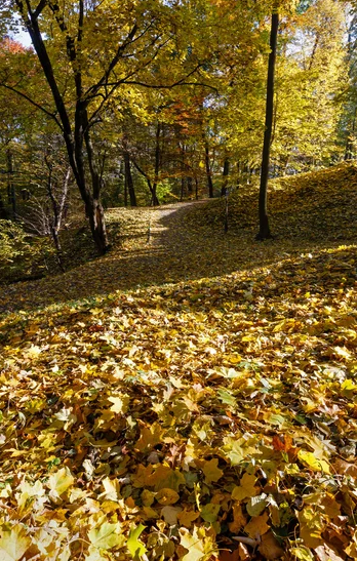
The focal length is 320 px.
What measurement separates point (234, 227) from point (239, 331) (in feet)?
39.2

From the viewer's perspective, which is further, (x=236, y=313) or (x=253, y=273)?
(x=253, y=273)

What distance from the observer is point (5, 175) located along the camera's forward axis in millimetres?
18712

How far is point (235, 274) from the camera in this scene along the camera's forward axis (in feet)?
22.1

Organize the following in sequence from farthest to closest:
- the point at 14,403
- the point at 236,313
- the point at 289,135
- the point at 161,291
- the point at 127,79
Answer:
1. the point at 289,135
2. the point at 127,79
3. the point at 161,291
4. the point at 236,313
5. the point at 14,403

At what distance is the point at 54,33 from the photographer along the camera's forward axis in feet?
31.9

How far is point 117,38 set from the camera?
725 centimetres

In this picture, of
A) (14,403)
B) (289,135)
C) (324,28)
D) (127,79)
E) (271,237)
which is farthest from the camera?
(324,28)

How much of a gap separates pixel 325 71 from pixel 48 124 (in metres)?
16.1

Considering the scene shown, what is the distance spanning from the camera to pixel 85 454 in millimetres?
2064

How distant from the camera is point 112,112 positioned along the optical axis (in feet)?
39.0

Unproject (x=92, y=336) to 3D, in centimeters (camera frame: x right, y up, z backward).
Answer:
(-103, -68, -389)

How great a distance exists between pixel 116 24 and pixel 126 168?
18.7m

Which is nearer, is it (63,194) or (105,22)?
(105,22)

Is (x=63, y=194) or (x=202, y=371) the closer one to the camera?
(x=202, y=371)

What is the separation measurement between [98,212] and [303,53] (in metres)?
15.5

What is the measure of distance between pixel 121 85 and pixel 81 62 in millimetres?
2227

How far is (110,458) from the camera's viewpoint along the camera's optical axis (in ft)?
6.64

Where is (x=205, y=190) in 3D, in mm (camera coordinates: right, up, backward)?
(2876, 9487, -34035)

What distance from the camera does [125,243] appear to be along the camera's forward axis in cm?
1392

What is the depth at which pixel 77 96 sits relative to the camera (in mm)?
9463

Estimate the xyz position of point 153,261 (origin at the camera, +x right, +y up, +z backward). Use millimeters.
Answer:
(-863, 669, -11156)

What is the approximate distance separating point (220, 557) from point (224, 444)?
1.94ft
